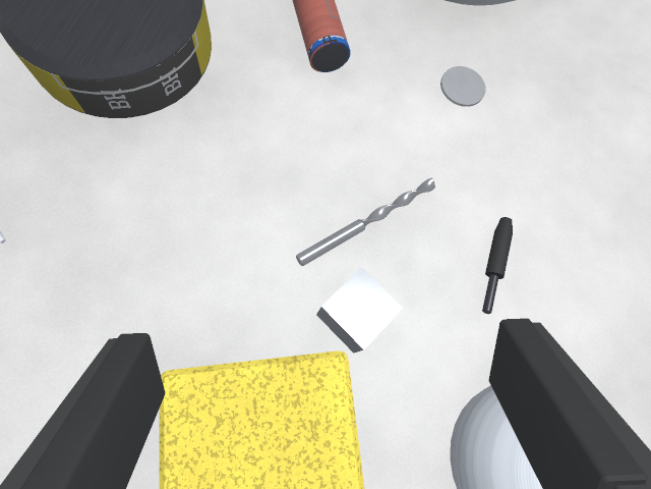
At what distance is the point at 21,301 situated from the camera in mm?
170

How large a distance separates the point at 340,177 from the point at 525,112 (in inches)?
4.34

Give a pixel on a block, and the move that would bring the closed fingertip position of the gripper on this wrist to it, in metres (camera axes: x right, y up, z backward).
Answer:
[359,311], offset (0.013, 0.000, -0.067)

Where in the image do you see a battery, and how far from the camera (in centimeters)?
(322, 34), 20.1 centimeters

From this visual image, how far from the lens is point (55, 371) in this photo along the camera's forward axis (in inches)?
6.45

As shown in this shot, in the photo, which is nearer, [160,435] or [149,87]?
[160,435]

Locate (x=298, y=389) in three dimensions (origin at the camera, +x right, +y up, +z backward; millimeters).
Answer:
(-9, -48, -138)

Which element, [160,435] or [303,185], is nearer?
[160,435]

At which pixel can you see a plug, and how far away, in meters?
(497,260), 0.190 meters

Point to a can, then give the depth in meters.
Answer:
[111, 51], 0.169 meters

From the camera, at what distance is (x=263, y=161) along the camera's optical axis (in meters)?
0.201

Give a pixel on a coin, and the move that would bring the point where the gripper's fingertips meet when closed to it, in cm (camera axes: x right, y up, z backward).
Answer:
(463, 86), offset (7.3, 11.0, -13.0)

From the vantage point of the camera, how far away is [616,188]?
0.218 metres

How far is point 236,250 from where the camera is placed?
186 millimetres

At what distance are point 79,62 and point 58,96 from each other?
30 millimetres

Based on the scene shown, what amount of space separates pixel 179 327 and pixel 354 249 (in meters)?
0.082

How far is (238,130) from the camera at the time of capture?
0.204 meters

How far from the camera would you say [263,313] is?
179 millimetres

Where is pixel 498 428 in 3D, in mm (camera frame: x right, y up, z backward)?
(55, -58, -133)

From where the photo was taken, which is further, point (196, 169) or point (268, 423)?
point (196, 169)

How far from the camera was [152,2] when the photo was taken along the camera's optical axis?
0.585 ft

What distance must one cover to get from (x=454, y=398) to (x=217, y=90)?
0.595ft
